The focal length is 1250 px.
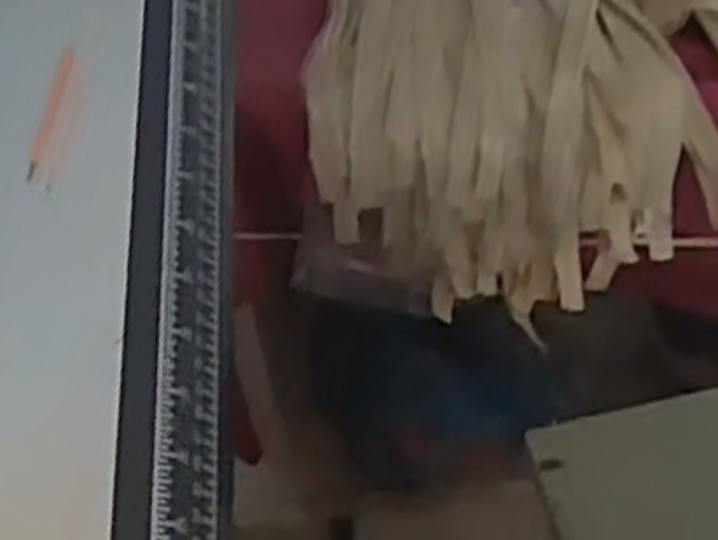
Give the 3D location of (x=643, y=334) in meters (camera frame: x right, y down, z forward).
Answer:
(0.243, 0.055, 1.078)

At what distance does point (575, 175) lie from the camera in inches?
28.47

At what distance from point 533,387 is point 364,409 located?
0.148 m

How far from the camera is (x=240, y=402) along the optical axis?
3.515ft

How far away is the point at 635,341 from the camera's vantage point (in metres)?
1.080

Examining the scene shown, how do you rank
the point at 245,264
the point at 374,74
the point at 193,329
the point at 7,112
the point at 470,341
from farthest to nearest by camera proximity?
1. the point at 470,341
2. the point at 245,264
3. the point at 374,74
4. the point at 7,112
5. the point at 193,329

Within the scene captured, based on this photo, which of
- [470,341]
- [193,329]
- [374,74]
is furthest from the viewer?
[470,341]

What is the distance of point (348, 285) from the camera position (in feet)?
2.815

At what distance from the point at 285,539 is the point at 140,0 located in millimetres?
673

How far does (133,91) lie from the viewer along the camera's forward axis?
1.746 feet

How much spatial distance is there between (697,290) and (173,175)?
0.523 meters

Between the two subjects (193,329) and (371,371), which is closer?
(193,329)

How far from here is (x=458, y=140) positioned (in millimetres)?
799

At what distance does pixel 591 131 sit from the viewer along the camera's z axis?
0.736m

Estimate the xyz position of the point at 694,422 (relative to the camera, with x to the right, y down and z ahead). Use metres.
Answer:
(0.193, 0.088, 0.726)

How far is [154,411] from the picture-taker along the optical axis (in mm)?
436

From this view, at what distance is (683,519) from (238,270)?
15.04 inches

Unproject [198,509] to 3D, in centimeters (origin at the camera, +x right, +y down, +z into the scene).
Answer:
(-5.4, 8.1, 42.2)

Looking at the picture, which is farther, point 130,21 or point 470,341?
point 470,341

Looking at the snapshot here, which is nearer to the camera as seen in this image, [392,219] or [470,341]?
[392,219]

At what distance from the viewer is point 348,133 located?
0.773 m

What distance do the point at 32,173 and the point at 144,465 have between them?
0.151 m

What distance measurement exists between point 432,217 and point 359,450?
1.259ft
